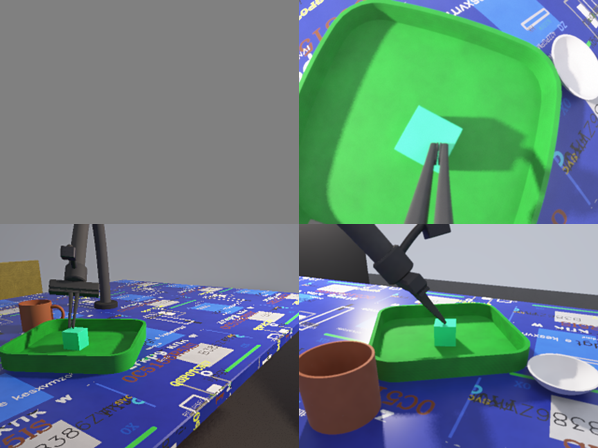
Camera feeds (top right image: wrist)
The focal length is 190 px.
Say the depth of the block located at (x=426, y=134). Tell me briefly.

From where the picture was taken, the block located at (x=426, y=134) is about 154 mm away.

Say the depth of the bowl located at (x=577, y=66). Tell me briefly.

From where the picture was taken, the bowl located at (x=577, y=66) is about 239 mm away.

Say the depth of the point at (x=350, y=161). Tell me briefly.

From where the picture was taken, the point at (x=350, y=161) is about 180 mm away.

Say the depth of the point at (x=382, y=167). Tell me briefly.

From where the picture was taken, the point at (x=382, y=167) is about 182 mm away.

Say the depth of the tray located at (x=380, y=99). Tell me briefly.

From where the picture was taken, the tray located at (x=380, y=99) is about 198 mm away.

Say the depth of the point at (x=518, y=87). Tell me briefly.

From where the picture was taken, the point at (x=518, y=87) is about 219 mm away.

